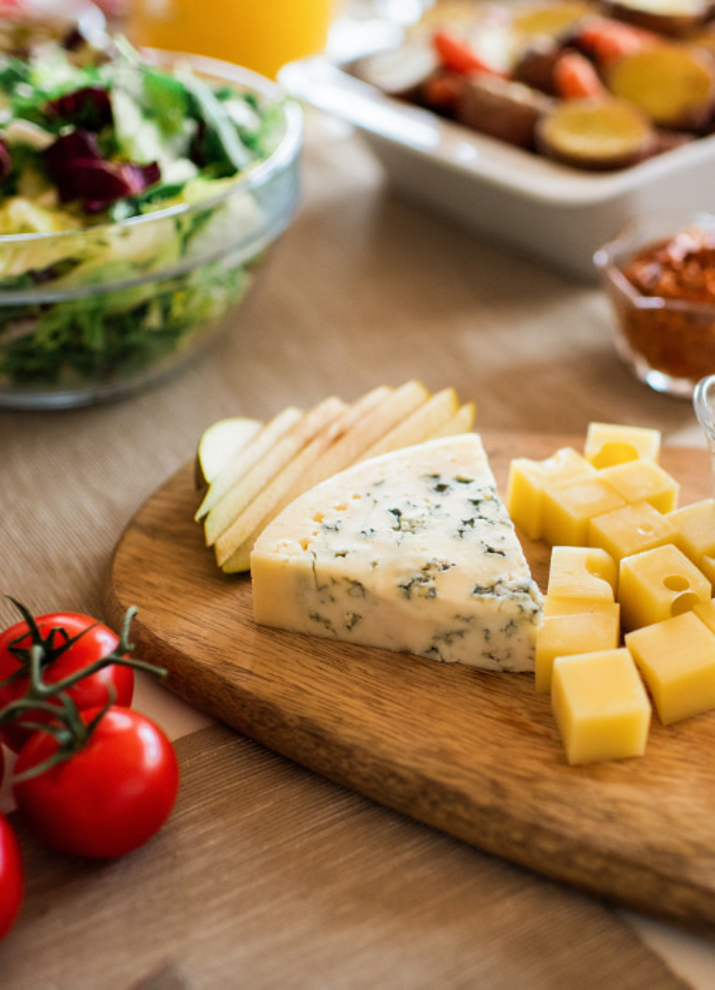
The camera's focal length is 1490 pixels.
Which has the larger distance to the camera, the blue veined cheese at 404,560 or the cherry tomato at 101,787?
The blue veined cheese.

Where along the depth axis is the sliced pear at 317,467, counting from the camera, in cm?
54.3 centimeters.

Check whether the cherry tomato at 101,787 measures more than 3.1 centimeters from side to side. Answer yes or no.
Yes.

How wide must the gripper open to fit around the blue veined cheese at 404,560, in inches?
3.6 inches.

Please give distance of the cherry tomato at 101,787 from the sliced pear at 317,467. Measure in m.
0.165 meters.

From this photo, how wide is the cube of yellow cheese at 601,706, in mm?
28 millimeters.

